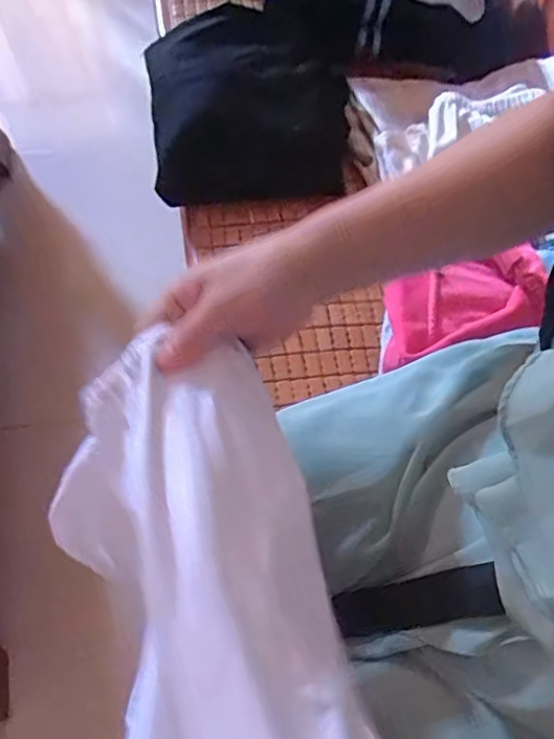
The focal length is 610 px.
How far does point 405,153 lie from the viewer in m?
0.73

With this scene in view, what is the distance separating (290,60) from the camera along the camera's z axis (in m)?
0.78

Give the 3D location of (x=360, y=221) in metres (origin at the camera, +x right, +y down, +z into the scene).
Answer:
(0.052, -0.087, 0.386)

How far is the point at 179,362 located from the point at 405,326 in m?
0.29

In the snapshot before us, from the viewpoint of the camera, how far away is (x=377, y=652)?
0.40 m

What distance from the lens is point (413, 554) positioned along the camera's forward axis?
15.58 inches

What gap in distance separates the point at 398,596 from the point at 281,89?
2.075 feet

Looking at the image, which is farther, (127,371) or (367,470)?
(367,470)

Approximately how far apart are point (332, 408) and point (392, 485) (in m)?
0.09

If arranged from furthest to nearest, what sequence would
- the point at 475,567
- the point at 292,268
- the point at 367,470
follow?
the point at 367,470 > the point at 292,268 > the point at 475,567

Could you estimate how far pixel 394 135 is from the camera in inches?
28.95

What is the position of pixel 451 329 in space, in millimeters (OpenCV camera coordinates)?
(162, -33, 569)

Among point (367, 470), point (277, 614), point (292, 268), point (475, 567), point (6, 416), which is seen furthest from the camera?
point (6, 416)

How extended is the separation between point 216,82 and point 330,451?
0.51 m

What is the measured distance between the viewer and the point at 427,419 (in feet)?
1.39

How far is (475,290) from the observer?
0.58 m

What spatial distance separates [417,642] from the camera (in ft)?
1.24

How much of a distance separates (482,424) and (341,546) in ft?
0.42

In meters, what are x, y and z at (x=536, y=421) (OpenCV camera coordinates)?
(0.091, 0.019, 0.211)

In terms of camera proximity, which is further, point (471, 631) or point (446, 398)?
point (446, 398)

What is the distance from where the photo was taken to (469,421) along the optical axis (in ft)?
1.31

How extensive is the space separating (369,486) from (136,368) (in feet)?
0.58

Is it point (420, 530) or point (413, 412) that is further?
point (413, 412)
